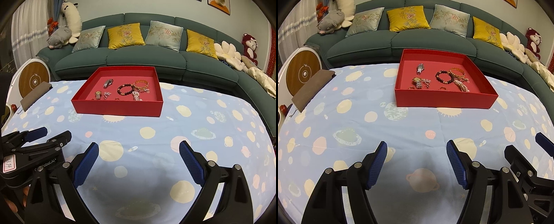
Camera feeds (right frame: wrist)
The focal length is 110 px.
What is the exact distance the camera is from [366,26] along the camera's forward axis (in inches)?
32.72

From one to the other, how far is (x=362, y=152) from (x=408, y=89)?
5.52 inches

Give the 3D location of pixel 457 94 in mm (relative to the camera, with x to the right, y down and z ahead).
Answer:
(84, -36, 209)

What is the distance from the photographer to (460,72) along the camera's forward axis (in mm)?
349

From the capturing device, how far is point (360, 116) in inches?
8.56

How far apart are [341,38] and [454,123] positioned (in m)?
1.418

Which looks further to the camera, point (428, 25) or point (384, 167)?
point (428, 25)

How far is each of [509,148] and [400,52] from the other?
2.922ft

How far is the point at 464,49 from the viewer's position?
2.374 ft

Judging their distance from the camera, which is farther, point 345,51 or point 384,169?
point 345,51

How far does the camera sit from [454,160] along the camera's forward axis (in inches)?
3.30

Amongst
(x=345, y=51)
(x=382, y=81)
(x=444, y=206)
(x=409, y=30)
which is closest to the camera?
(x=444, y=206)

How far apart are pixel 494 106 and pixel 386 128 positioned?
28.9 centimetres

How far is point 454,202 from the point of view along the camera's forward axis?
120 mm

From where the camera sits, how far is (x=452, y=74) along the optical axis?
327 millimetres

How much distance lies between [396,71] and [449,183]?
329mm

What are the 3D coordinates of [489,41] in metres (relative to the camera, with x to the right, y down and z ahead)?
(0.823, -0.807, 0.840)

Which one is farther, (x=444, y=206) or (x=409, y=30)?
(x=409, y=30)

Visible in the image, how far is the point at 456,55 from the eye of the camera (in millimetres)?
362

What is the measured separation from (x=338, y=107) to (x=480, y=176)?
302 mm

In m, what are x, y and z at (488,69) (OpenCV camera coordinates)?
(0.681, -0.412, 0.825)

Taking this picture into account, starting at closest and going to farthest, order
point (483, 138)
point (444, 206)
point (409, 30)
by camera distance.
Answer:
point (444, 206)
point (483, 138)
point (409, 30)

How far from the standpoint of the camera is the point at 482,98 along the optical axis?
0.714 feet
